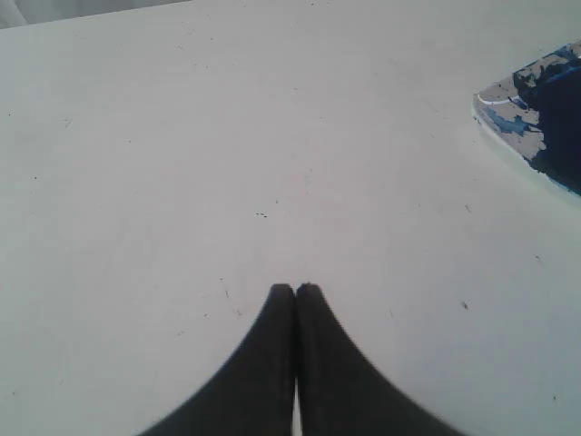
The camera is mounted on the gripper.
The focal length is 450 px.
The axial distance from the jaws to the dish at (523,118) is 239 mm.
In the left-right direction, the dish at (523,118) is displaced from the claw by 175 mm right.
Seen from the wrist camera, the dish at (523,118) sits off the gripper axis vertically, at 9 mm up.
